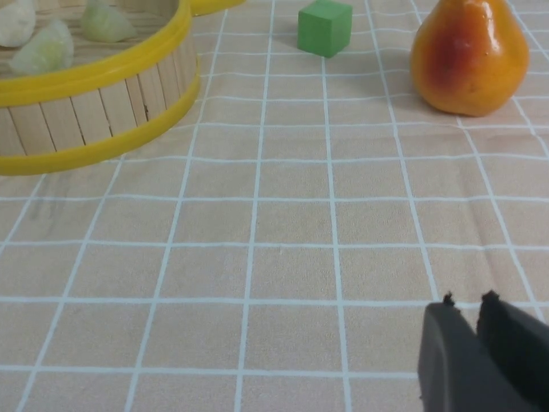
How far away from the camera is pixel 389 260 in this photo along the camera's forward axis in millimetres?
290

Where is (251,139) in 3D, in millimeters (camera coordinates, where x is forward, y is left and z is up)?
(379, 17, 49)

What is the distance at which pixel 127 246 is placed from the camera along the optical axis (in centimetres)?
30.3

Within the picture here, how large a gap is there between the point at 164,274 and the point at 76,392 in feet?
0.249

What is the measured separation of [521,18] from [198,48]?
1.034ft

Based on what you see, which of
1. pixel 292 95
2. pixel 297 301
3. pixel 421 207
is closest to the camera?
pixel 297 301

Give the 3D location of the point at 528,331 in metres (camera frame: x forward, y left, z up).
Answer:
(0.095, -0.046, -0.023)

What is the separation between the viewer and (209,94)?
428 millimetres

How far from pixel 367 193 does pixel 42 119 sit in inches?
8.35

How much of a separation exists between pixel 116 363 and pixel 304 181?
164mm

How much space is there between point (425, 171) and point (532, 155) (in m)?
0.075

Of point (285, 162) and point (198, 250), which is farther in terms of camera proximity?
point (285, 162)

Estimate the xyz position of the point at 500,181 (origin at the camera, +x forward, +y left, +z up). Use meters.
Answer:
(0.338, -0.145, 0.015)

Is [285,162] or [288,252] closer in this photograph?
[288,252]

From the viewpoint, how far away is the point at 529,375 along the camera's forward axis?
0.280 feet

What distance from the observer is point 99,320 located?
0.265m

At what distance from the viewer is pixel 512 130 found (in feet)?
1.240

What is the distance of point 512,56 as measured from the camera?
35.9 centimetres

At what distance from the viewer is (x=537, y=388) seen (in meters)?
0.083

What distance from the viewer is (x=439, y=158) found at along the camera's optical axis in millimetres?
357

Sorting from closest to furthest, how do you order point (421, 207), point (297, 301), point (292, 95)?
point (297, 301) → point (421, 207) → point (292, 95)

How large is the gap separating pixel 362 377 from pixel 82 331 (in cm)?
14.0

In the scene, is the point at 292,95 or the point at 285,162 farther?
the point at 292,95
